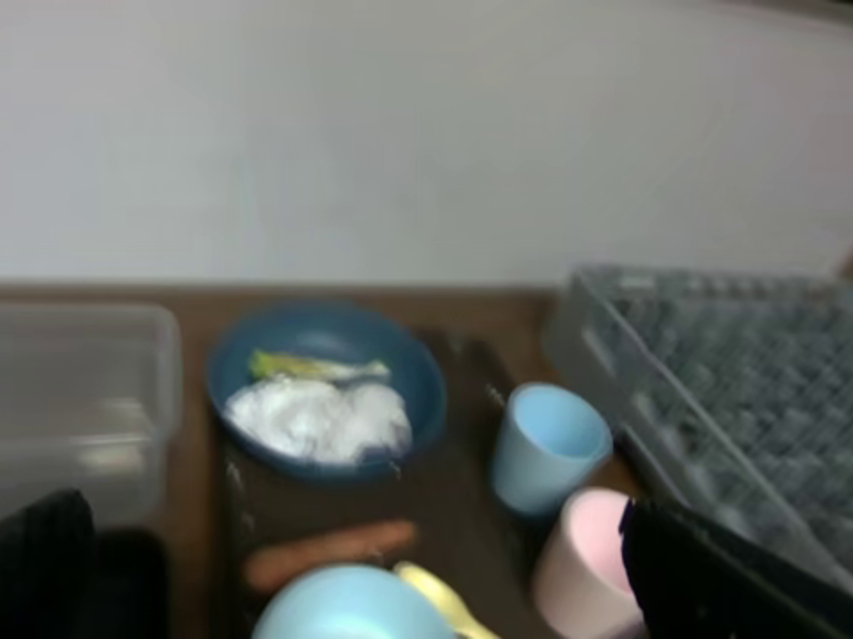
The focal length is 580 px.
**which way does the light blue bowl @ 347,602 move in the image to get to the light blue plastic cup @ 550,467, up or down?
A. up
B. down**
A.

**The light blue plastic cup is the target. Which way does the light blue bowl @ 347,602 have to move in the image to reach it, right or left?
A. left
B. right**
B.

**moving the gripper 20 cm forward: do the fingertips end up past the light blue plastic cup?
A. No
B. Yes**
A.

